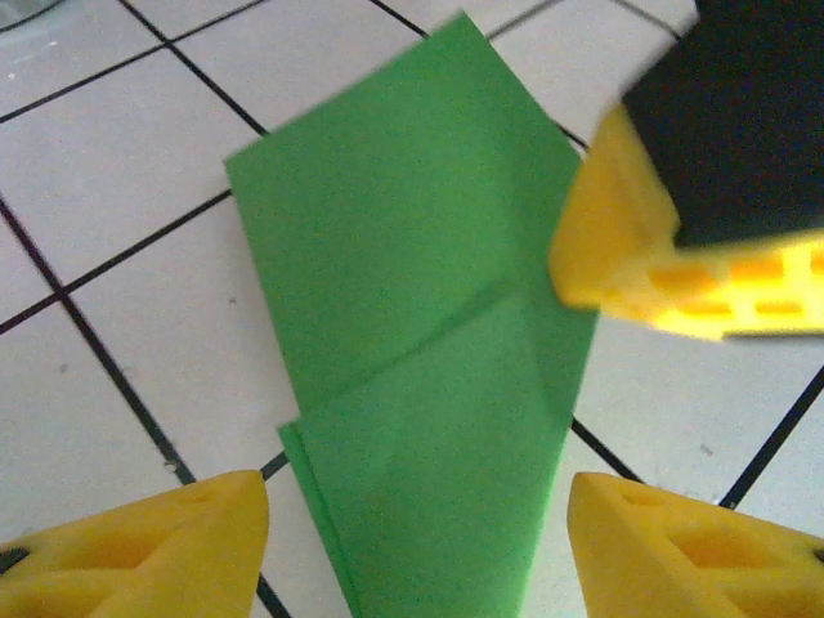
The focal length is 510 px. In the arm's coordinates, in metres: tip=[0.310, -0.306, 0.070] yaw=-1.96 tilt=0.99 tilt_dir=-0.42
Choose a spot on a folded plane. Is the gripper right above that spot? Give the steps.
Folded plane: pixel (412, 374)
Going straight down, the gripper lands at: (409, 526)
Gap right in the image ≈ 0.000 m
Gap up in the image ≈ 0.037 m
Image right, in the arm's axes = (cos(yaw), sin(yaw)) = (cos(-1.96), sin(-1.96)) = (-0.379, -0.925)
Image up, in the arm's axes = (-sin(yaw), cos(yaw)) = (0.925, -0.379)
Move = gap right × image right + gap up × image up = 0.000 × (-0.379, -0.925) + 0.037 × (0.925, -0.379) = (0.034, -0.014) m
Target = tip + move = (0.310, -0.306) + (0.034, -0.014) = (0.344, -0.320) m
Length of the move = √(0.034² + (-0.014)²) = 0.037 m
Lined up (within 0.02 m)? 0.037 ≥ 0.02, so no
